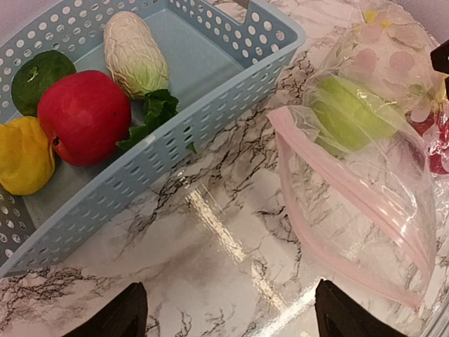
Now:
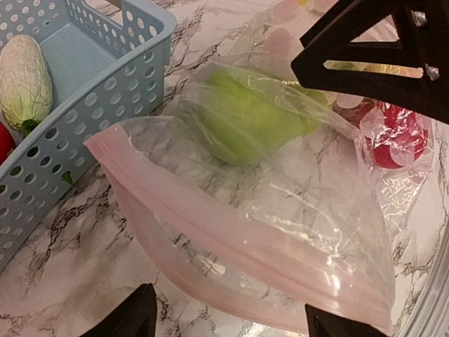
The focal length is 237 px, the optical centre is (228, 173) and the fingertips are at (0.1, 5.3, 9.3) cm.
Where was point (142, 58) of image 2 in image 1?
[279, 58]
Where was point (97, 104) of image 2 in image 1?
[241, 88]
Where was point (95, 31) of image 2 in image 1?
[202, 21]
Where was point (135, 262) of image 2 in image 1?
[242, 228]
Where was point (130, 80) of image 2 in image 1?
[264, 73]
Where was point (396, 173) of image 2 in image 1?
[442, 178]
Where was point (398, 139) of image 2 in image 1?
[447, 151]
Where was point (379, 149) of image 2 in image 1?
[434, 157]
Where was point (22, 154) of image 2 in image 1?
[184, 118]
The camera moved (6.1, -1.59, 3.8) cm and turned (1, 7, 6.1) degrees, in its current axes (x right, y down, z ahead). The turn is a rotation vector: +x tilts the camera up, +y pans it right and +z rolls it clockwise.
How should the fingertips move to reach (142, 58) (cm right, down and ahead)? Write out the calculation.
Match in image 1: (279, 58)
Lens distortion: too large to triangulate
Estimated depth ≈ 12.6 cm
Right of the camera ≈ -5.2 cm
Down from the camera ≈ -6.9 cm
Offset = (right, down, depth) − fingertips = (-5.2, -6.9, 12.6) − (0.1, 5.3, 9.3) = (-5.3, -12.2, 3.3) cm
If I closed now, would that point be between the fingertips? no
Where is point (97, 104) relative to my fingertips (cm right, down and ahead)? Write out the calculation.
Match in image 1: (241, 88)
Lens distortion: too large to triangulate
Estimated depth ≈ 12.2 cm
Right of the camera ≈ -7.7 cm
Down from the camera ≈ -4.1 cm
Offset = (right, down, depth) − fingertips = (-7.7, -4.1, 12.2) − (0.1, 5.3, 9.3) = (-7.8, -9.4, 2.9) cm
If I closed now, would that point be between the fingertips? no
